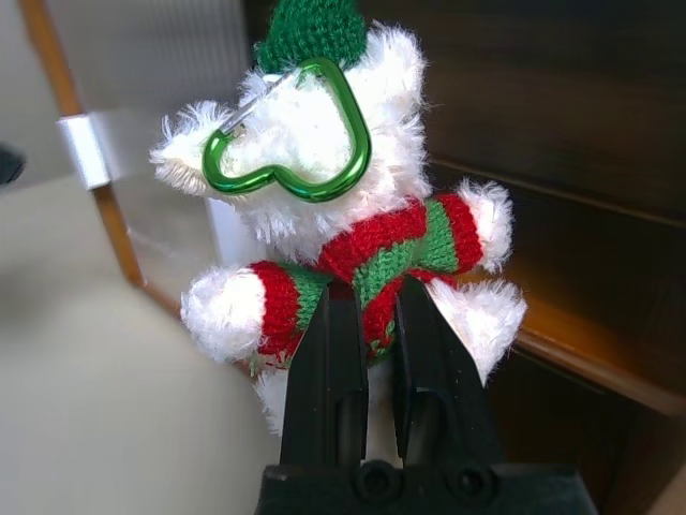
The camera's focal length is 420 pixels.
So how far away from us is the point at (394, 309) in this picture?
92 millimeters.
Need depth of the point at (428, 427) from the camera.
73 millimeters.
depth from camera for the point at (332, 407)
69 millimeters.
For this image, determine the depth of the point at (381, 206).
100 millimeters.
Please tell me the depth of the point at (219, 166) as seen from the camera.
99 millimeters.
